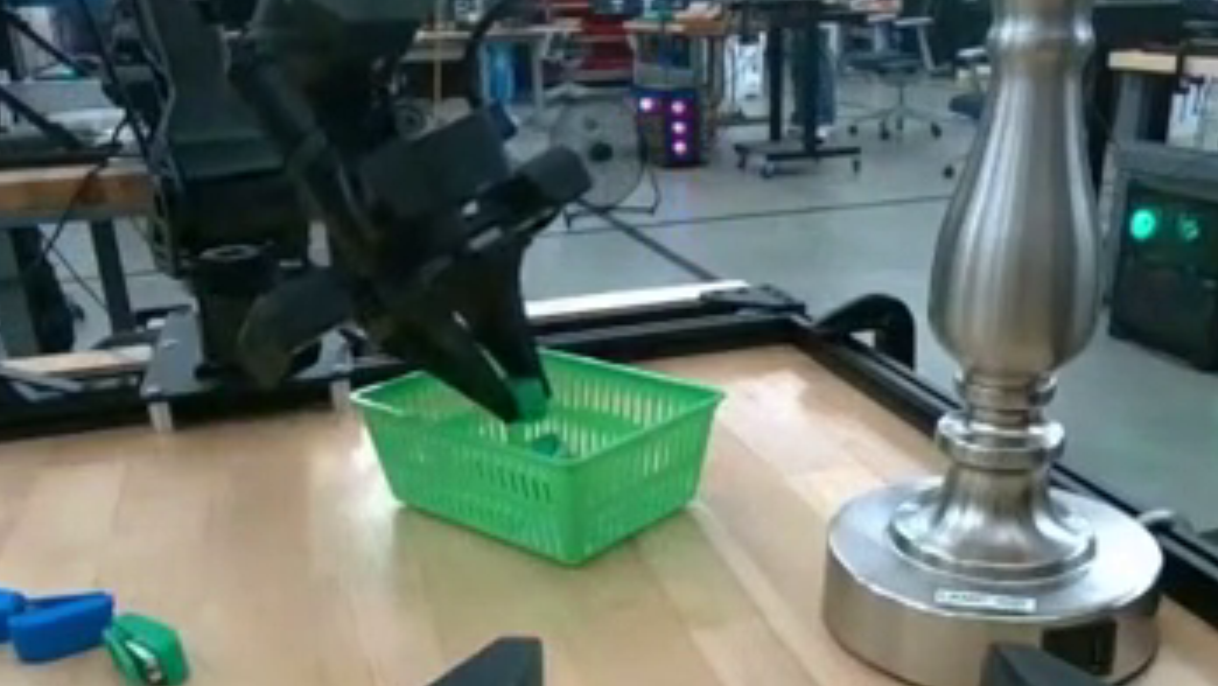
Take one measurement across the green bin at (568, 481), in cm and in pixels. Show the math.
Actual size: about 16.4 cm
Opposite edges: (360, 405), (696, 489)
Size in pixels = sqrt((696 - 360)^2 + (489 - 405)^2) = 346 px
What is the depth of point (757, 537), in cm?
52.2
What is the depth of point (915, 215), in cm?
414.4
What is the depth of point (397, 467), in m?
0.55
